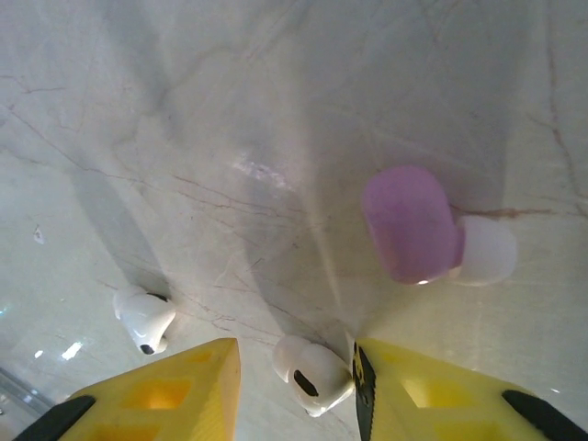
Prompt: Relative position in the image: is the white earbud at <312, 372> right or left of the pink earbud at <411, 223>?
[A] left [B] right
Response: [A] left

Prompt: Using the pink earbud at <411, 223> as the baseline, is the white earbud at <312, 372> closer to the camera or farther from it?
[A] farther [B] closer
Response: [A] farther

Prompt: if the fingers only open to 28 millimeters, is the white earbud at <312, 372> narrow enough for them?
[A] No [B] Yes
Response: [B] Yes

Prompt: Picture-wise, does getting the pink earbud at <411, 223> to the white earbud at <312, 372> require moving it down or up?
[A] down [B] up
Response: [A] down

